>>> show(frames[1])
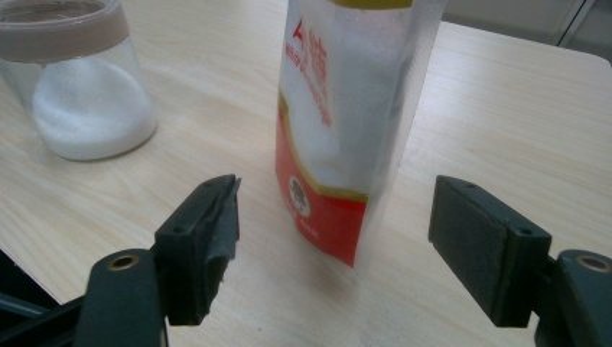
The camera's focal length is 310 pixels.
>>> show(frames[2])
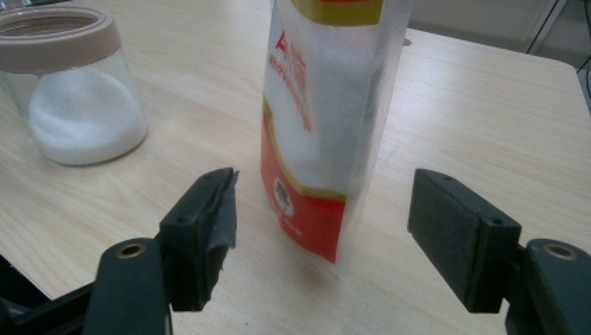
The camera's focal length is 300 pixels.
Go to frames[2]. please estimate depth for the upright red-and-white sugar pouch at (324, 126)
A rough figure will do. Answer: 11 centimetres
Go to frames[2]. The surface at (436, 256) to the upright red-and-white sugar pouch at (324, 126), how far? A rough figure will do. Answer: 6 centimetres
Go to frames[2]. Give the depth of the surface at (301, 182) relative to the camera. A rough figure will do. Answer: 14 centimetres
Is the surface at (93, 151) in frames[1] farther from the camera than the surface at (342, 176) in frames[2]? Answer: Yep
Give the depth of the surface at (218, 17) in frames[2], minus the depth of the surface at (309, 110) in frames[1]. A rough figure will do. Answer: 38 centimetres
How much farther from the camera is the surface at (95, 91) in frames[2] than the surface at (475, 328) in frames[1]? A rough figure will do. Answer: 5 centimetres
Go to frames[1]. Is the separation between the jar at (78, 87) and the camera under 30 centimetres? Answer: Yep
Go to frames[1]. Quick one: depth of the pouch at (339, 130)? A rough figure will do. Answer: 11 centimetres
